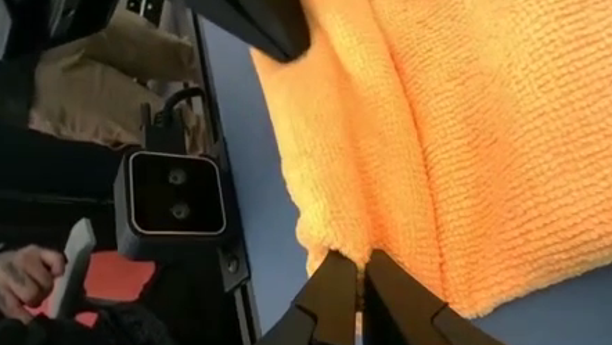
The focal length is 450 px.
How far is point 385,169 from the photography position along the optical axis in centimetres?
12.5

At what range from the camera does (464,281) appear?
0.118 m

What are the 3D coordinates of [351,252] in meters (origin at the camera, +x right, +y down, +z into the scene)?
(0.010, 0.018, 0.100)

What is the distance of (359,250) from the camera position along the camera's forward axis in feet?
0.334

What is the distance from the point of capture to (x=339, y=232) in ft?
0.348

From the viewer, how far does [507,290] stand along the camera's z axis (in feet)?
0.364

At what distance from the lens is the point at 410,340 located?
0.063m

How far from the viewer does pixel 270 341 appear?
62 millimetres

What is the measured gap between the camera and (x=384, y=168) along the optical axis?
0.410 ft

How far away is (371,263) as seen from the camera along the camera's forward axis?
0.093m
